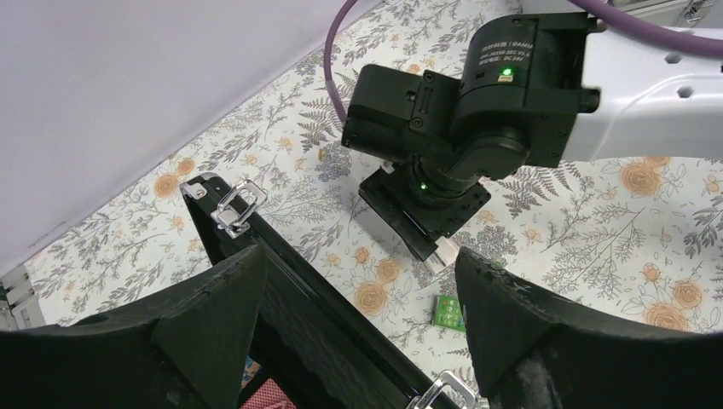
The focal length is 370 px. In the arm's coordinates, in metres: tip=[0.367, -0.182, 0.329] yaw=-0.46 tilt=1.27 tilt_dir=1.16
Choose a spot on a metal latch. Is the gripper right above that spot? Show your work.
Metal latch: pixel (229, 219)
Spot straight below the gripper: (400, 323)
Gap right in the picture ≈ -0.104 m
Gap up in the picture ≈ 0.051 m
Picture right, in the arm's axes = (cos(yaw), sin(yaw)) = (cos(-0.46), sin(-0.46)) = (0.896, -0.444)
Picture up, in the arm's axes = (-sin(yaw), cos(yaw)) = (0.444, 0.896)
Move = gap right * picture right + gap up * picture up = -0.104 * (0.896, -0.444) + 0.051 * (0.444, 0.896) = (-0.071, 0.092) m
Goal = tip + move = (0.367, -0.182) + (-0.071, 0.092) = (0.296, -0.090) m
Length of the move = sqrt((-0.071)^2 + 0.092^2) = 0.116 m
Lined up (within 0.02 m)? 0.116 >= 0.02, so no
